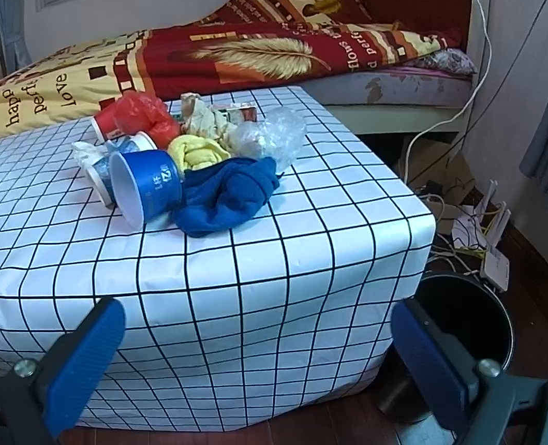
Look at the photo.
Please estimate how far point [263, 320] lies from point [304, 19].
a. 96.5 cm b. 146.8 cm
b. 146.8 cm
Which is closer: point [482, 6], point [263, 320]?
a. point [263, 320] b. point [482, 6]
a. point [263, 320]
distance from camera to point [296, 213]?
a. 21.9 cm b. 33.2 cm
b. 33.2 cm
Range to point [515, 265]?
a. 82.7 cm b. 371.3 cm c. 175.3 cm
a. 82.7 cm
